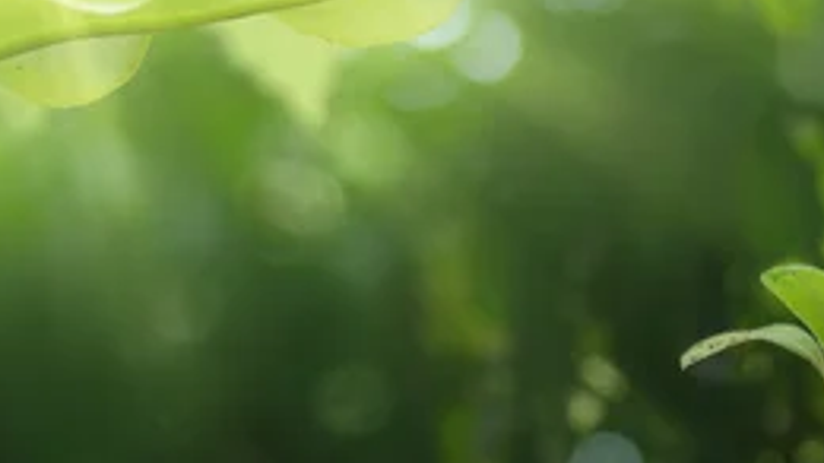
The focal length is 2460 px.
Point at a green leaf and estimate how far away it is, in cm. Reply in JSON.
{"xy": [762, 334], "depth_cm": 44.1}
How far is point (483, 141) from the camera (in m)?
0.50
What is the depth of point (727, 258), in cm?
50.5
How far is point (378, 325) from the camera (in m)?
0.50
